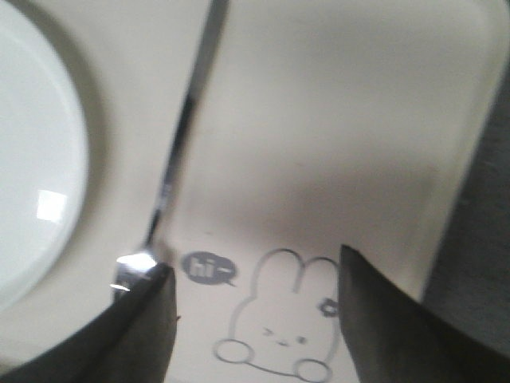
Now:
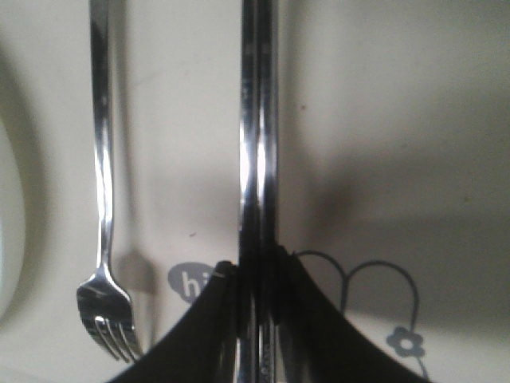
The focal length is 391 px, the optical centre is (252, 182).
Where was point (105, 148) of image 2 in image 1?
[161, 166]
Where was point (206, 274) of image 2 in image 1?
[211, 261]
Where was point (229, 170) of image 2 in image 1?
[244, 193]
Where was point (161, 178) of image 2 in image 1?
[196, 192]
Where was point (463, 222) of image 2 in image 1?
[370, 238]
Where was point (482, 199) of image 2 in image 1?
[380, 226]
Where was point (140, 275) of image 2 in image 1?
[162, 259]
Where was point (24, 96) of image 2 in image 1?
[102, 121]
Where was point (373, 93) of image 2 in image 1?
[334, 163]
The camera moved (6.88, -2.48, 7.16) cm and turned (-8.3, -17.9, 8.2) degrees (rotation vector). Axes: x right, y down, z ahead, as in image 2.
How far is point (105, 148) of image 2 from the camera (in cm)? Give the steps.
In image 1: (161, 166)
Lens distortion: small
With the camera's turn undone = (161, 166) rotated by (8.3, 17.9, -8.2) degrees = (279, 114)
Parallax in x = 279 - 105 = 174 px
Pixels from centre = 279 - 252 = 27 px
Depth = (focal length * move right - pixels from centre * move ahead) / parallax = (391 * 6.88 - 27 * 7.16) / 174 = (2690.08 - 193.32) / 174 = 2496.76 / 174 = 14.3 cm
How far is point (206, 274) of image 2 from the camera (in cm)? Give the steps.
In image 1: (211, 261)
Lens distortion: small
With the camera's turn undone = (211, 261) rotated by (8.3, 17.9, -8.2) degrees = (342, 200)
Parallax in x = 342 - 206 = 136 px
Pixels from centre = 342 - 252 = 90 px
Depth = (focal length * move right - pixels from centre * move ahead) / parallax = (391 * 6.88 - 90 * 7.16) / 136 = (2690.08 - 644.4) / 136 = 2045.68 / 136 = 15.0 cm
